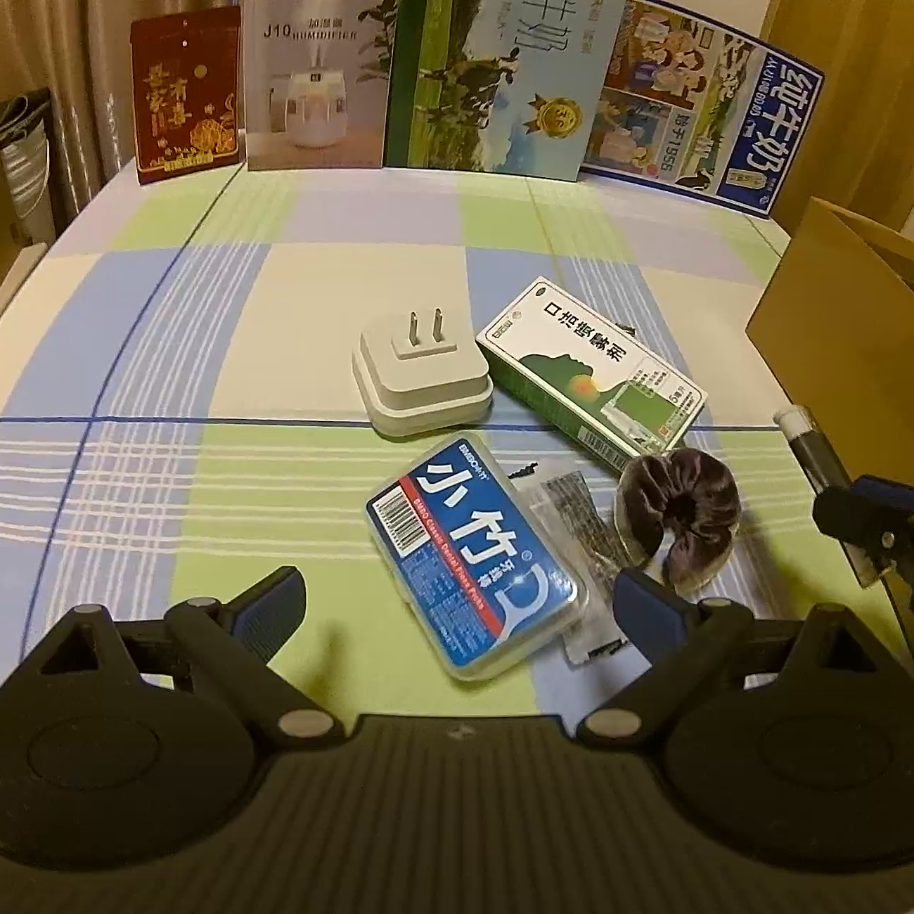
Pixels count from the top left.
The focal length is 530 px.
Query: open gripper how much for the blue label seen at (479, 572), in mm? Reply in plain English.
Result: For the blue label seen at (479, 572), the width is 48 mm.
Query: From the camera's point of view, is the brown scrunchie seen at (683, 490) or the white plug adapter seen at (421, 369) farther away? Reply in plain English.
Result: Of the white plug adapter seen at (421, 369) and the brown scrunchie seen at (683, 490), the more distant from the viewpoint is the white plug adapter.
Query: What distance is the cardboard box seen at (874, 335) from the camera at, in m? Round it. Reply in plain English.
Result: Seen from the camera, the cardboard box seen at (874, 335) lies at a depth of 0.24 m.
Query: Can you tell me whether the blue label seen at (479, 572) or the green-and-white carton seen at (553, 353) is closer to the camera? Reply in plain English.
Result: The blue label seen at (479, 572) and the green-and-white carton seen at (553, 353) differ in depth, and the closer of them is the blue label.
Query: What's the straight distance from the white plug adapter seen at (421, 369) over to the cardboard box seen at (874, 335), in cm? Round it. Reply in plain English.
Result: The white plug adapter seen at (421, 369) and the cardboard box seen at (874, 335) sit about 27 cm from each other.
